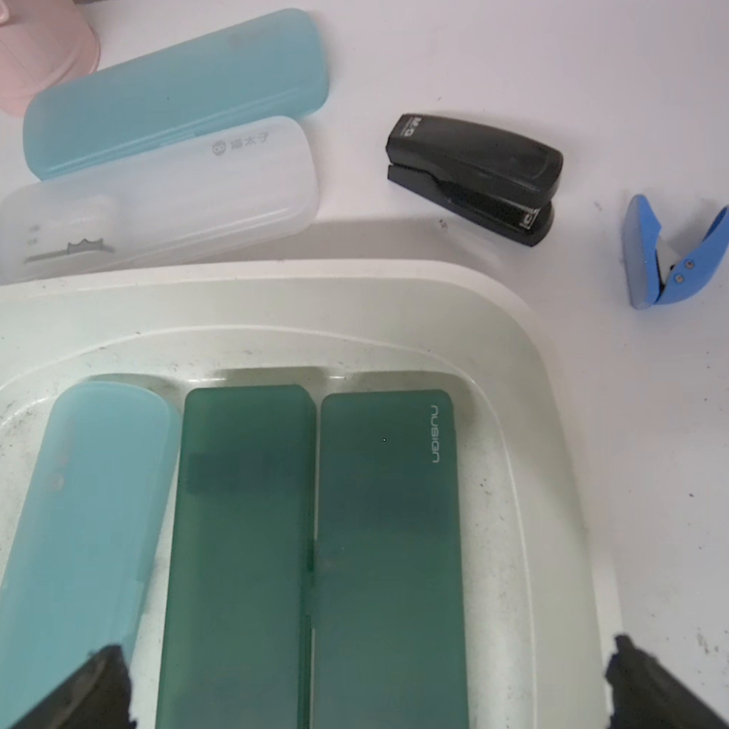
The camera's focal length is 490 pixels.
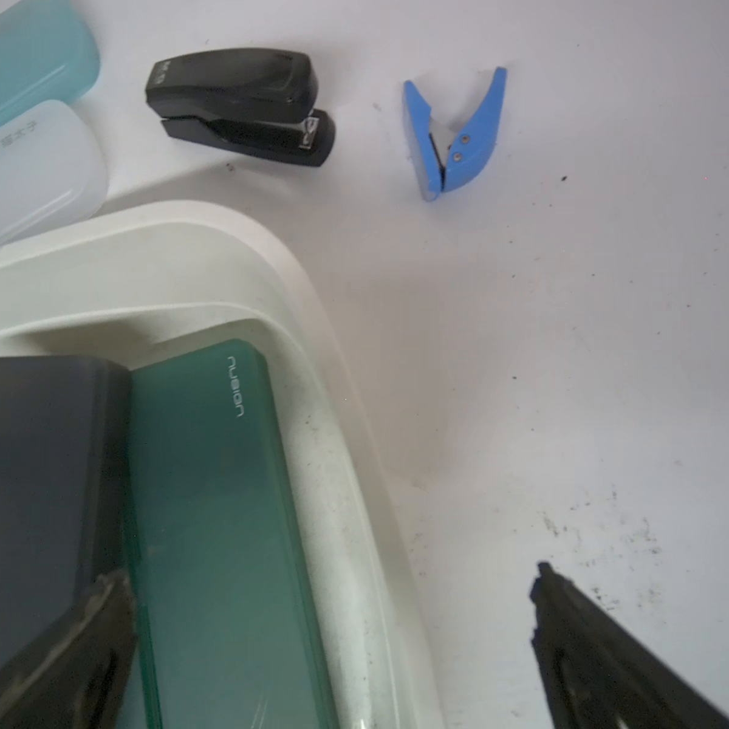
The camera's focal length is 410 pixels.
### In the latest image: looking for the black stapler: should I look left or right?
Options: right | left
left

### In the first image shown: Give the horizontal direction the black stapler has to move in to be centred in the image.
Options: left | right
left

